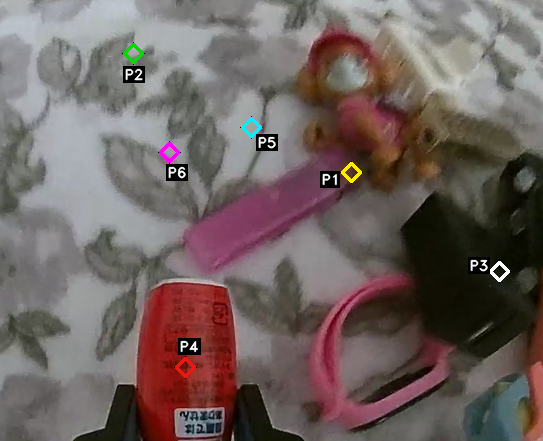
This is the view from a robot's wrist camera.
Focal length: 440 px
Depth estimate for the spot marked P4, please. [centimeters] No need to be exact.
10 centimeters
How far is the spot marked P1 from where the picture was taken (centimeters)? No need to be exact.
19 centimeters
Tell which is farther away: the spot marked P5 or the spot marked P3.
the spot marked P5
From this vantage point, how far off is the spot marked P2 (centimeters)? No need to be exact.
22 centimeters
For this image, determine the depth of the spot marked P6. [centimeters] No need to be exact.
19 centimeters
